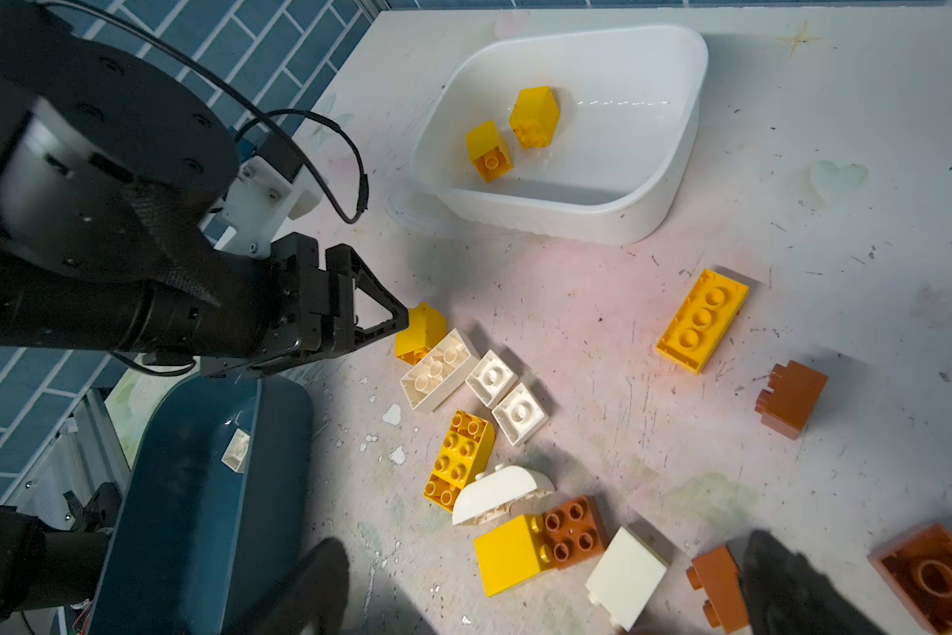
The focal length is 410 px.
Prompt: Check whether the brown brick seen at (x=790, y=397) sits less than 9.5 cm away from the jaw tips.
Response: no

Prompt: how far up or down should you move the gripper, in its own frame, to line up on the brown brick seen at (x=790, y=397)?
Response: Go 4.7 cm down.

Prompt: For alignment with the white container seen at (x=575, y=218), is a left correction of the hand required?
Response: no

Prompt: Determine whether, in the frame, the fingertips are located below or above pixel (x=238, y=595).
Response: In the frame, the fingertips are above pixel (x=238, y=595).

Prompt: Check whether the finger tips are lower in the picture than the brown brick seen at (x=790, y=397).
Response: Yes.

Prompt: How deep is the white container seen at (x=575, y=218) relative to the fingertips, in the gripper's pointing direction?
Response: About 23.2 cm along the axis.

